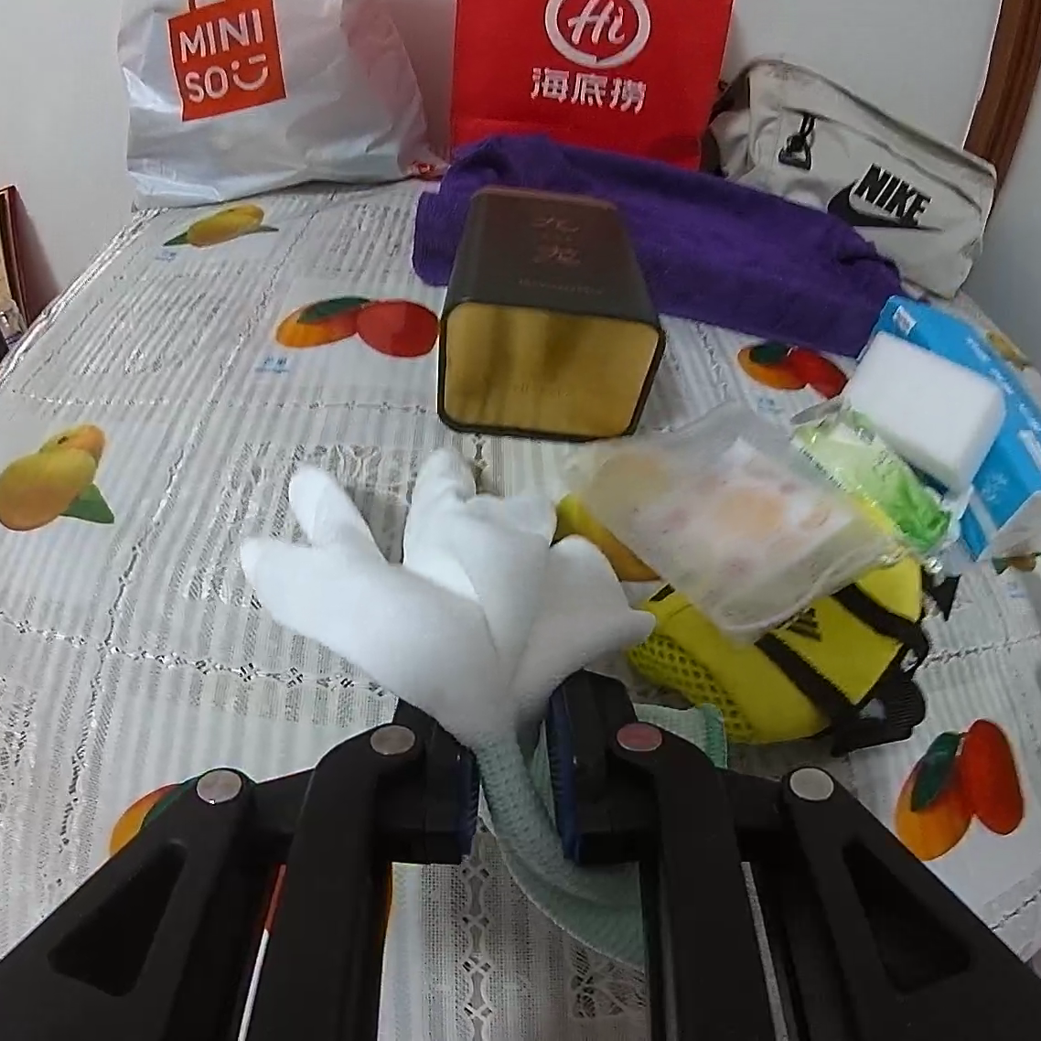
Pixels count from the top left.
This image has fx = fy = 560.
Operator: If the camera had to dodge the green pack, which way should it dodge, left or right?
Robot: left
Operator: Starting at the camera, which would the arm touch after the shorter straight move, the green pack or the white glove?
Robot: the white glove
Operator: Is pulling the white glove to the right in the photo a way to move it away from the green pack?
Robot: no
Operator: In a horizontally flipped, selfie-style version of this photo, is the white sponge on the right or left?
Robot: left
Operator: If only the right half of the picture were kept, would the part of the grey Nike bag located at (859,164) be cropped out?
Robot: no
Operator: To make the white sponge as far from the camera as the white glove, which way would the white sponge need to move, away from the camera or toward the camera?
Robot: toward the camera
